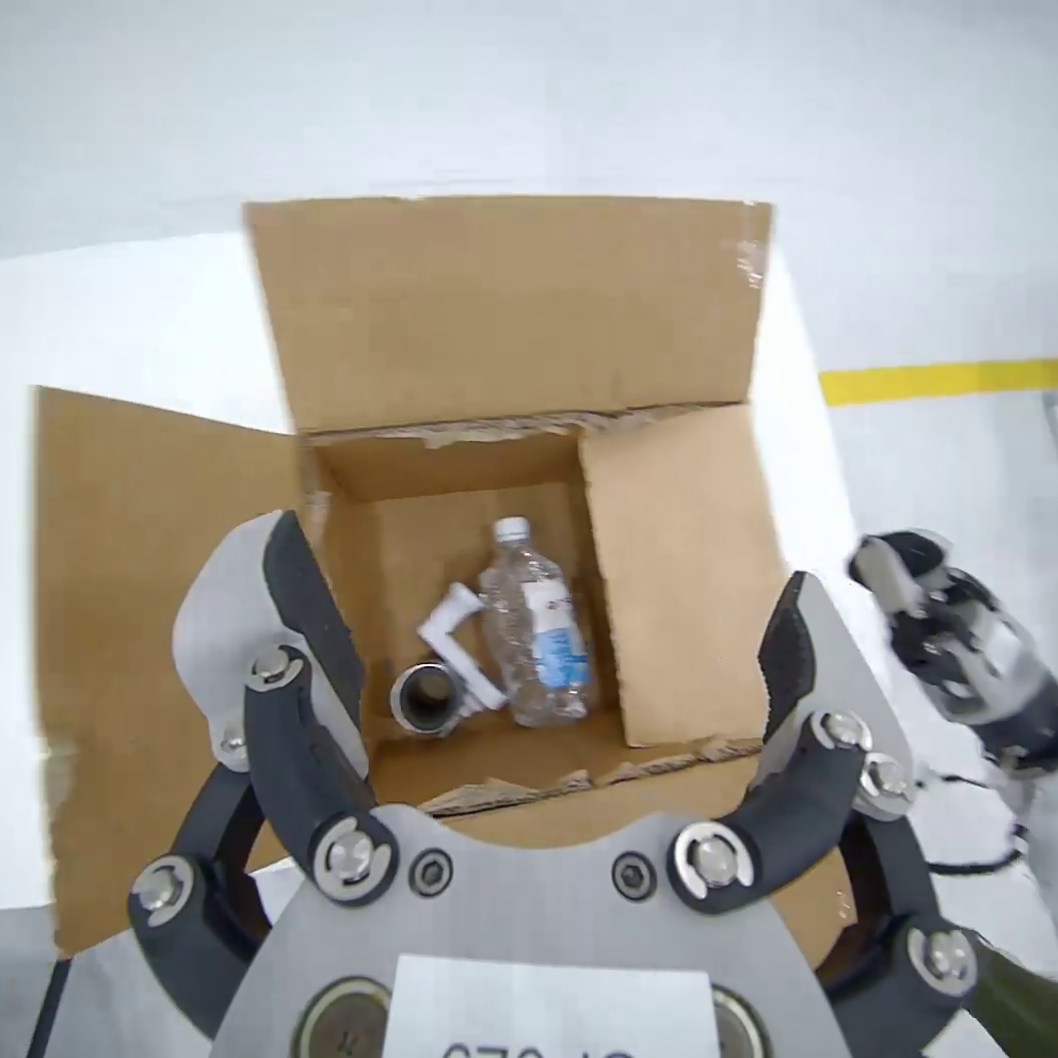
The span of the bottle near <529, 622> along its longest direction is 0.172 m.
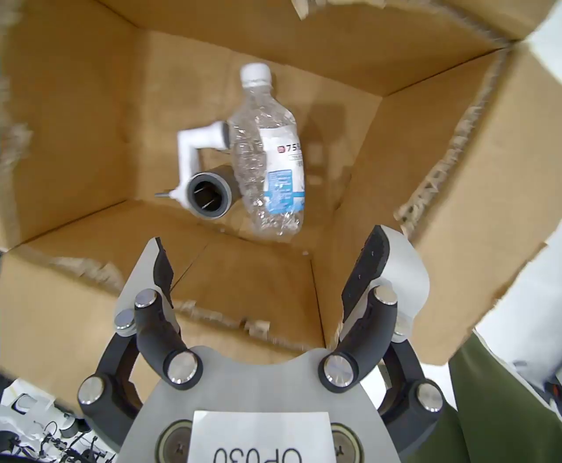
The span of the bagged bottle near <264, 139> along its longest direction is 0.181 m.
